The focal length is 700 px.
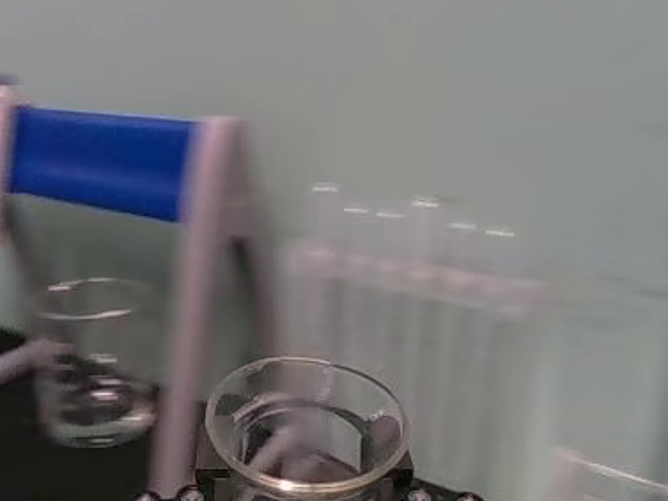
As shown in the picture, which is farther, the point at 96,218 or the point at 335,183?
the point at 96,218

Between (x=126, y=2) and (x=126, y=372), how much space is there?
0.311m

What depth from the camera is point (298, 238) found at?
1.801 ft

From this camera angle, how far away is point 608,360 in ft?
1.492

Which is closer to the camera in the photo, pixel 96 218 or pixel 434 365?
pixel 434 365

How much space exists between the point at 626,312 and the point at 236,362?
0.317 metres

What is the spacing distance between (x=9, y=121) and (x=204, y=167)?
195 millimetres

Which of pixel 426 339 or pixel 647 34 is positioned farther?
pixel 426 339

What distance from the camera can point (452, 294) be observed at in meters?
0.444

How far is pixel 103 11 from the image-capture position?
58.0 centimetres

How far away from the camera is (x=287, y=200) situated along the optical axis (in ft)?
1.784

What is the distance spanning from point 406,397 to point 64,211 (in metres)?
0.383

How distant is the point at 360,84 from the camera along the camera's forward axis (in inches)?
19.15

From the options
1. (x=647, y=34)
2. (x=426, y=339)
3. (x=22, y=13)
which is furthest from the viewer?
(x=22, y=13)

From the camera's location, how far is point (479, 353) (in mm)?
490

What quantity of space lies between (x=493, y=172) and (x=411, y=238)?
0.070m

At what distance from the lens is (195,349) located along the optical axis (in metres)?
0.449

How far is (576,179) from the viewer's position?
434 mm

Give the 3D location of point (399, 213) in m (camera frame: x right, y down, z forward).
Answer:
(0.040, -0.023, 0.440)

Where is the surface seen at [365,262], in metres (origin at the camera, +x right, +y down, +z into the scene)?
(0.020, 0.008, 0.457)

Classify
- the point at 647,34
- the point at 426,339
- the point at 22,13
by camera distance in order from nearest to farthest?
1. the point at 647,34
2. the point at 426,339
3. the point at 22,13

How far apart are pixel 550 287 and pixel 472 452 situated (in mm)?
139

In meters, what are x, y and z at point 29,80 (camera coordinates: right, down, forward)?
(-0.296, -0.165, 0.646)
